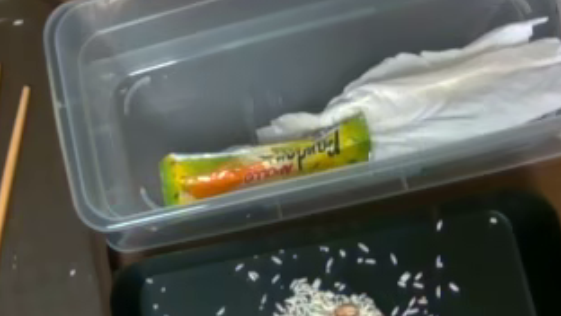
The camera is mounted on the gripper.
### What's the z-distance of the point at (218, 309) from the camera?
about 14.8 inches

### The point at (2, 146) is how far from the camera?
about 15.7 inches

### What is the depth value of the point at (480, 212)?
about 15.5 inches

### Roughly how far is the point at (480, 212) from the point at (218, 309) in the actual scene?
about 7.1 inches

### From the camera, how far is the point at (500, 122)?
about 15.2 inches

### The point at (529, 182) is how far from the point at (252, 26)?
about 8.1 inches

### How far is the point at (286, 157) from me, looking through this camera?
about 14.5 inches

